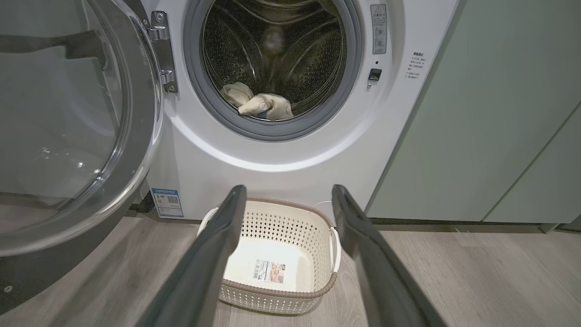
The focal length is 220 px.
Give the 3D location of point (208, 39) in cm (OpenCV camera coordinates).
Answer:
(-15.9, -23.3, 43.0)

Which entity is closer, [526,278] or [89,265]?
[89,265]

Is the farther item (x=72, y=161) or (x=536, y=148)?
(x=536, y=148)

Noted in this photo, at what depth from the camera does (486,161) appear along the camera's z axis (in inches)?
21.53

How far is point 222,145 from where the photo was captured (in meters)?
0.509

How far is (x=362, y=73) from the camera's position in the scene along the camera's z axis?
1.387 ft

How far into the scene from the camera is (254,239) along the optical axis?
2.050 feet

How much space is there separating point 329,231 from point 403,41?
0.412 metres

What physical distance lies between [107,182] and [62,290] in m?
0.433

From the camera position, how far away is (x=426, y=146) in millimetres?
509

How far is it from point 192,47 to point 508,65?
1.952 ft

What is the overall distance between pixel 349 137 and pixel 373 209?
25.6cm

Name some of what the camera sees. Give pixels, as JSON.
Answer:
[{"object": "steel drum", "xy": [273, 45]}]

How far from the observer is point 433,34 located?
14.50 inches

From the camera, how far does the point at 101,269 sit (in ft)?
1.747

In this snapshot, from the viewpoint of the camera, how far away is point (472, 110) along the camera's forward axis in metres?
0.459

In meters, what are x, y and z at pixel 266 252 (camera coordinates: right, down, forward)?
(-0.062, 0.254, 0.600)

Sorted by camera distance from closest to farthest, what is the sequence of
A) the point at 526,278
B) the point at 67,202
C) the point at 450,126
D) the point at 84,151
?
the point at 67,202 → the point at 84,151 → the point at 450,126 → the point at 526,278
